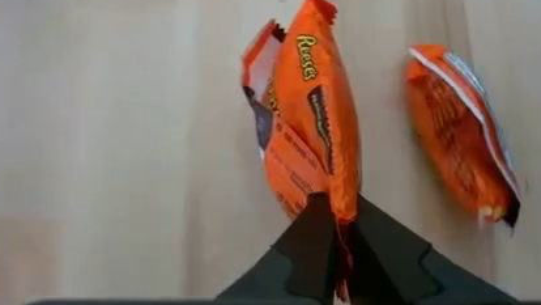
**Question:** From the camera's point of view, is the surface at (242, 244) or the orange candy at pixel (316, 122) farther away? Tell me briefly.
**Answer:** The surface at (242, 244) is deeper.

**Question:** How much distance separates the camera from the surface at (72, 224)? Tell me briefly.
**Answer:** I'd say 15.7 cm.

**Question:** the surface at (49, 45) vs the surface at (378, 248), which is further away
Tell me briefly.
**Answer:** The surface at (49, 45), by depth.

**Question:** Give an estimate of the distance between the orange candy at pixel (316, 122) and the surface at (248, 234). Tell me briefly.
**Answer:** They're about 7.2 cm apart.

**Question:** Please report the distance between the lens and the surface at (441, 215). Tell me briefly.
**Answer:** Roughly 16.9 cm.

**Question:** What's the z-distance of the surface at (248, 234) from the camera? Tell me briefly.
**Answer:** Around 16.2 cm.

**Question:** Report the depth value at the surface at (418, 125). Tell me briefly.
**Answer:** I'd estimate 16.7 cm.

